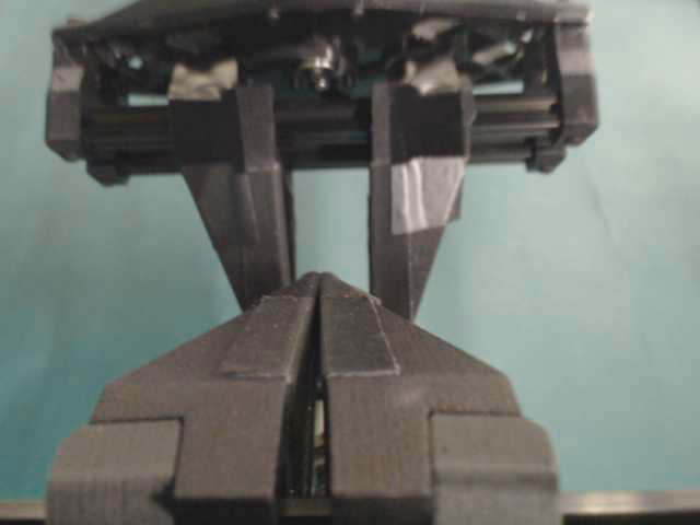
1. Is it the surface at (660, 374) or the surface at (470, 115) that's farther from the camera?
the surface at (660, 374)
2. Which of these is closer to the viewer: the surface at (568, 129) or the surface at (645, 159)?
the surface at (568, 129)
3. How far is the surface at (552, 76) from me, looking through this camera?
around 12.5 centimetres
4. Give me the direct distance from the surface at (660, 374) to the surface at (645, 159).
around 11.2 centimetres
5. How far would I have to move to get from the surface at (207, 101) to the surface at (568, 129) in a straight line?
around 6.2 centimetres
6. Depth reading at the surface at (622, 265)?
around 27.4 centimetres
